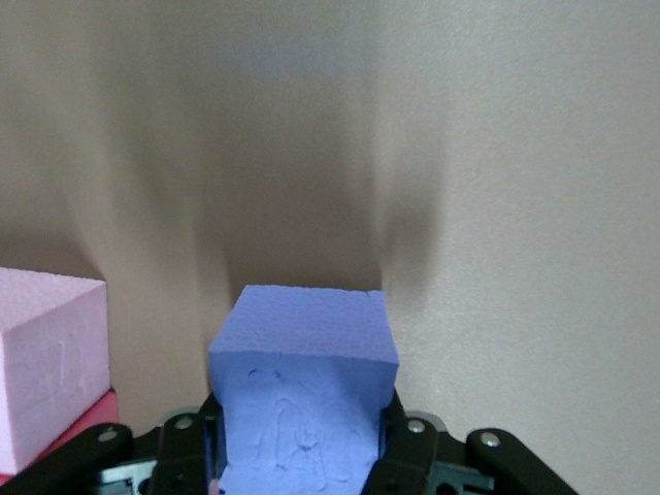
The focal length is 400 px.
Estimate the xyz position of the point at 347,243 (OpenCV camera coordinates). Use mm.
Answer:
(6, -4, 177)

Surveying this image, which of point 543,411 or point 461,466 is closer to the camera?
point 461,466

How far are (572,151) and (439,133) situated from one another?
5.3 centimetres

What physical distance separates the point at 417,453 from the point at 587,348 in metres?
0.121

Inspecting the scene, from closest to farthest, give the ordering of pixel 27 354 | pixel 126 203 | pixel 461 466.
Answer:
pixel 461 466 < pixel 27 354 < pixel 126 203

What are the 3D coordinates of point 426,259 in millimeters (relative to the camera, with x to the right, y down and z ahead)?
(41, 3, 175)

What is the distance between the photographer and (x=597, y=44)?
0.148 metres

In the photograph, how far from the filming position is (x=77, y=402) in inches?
7.29

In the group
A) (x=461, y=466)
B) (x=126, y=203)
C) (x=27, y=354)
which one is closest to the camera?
(x=461, y=466)

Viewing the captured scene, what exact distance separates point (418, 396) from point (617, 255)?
0.351 feet

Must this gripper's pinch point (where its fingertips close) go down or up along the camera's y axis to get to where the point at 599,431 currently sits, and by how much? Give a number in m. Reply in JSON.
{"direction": "down", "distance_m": 0.023}

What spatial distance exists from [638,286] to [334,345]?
0.137 m

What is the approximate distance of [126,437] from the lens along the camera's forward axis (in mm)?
112

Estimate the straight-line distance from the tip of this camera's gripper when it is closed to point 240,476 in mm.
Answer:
41

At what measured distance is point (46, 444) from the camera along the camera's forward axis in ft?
0.556

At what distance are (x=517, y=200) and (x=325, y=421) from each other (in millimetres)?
115

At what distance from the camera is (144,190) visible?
0.592 feet

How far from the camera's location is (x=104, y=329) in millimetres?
199

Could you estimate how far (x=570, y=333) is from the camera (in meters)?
0.177

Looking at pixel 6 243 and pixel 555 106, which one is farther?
pixel 6 243

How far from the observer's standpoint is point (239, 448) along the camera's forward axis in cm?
12.7

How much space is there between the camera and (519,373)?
0.604 ft

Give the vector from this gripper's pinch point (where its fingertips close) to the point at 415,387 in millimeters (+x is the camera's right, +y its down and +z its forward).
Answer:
(50, 3, 27)

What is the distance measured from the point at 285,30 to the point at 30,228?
152 millimetres

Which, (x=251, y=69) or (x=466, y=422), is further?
(x=466, y=422)

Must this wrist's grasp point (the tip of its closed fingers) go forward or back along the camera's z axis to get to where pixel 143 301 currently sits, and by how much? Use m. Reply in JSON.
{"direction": "forward", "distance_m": 0.031}

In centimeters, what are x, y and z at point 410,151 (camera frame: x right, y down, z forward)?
(3.2, -4.1, 16.4)
